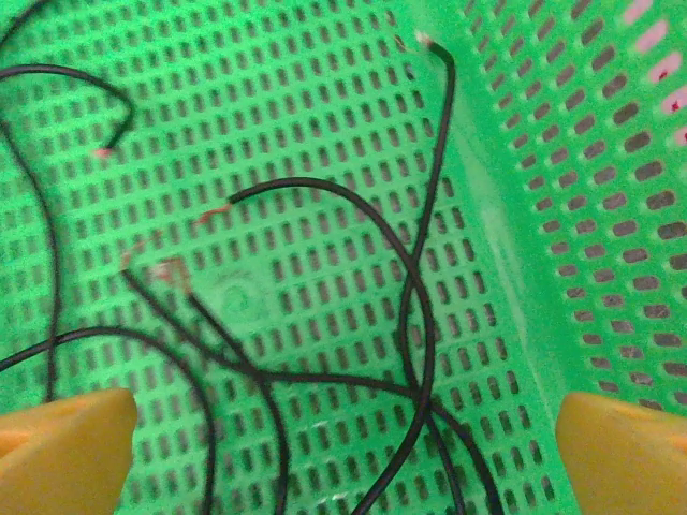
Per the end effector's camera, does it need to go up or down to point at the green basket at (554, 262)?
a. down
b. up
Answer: b.
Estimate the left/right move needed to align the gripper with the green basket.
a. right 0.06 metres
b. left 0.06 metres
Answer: a.
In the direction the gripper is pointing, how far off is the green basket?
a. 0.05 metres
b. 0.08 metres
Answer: a.
